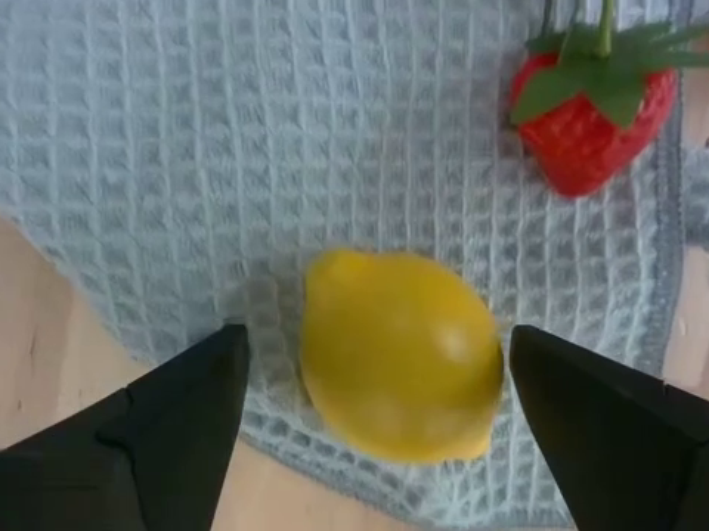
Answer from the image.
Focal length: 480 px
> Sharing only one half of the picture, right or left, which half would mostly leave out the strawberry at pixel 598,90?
Left.
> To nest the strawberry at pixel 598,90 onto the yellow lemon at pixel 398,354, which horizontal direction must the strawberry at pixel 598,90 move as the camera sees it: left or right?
Left.
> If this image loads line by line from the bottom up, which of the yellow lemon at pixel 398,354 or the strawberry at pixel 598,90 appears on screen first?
The yellow lemon.
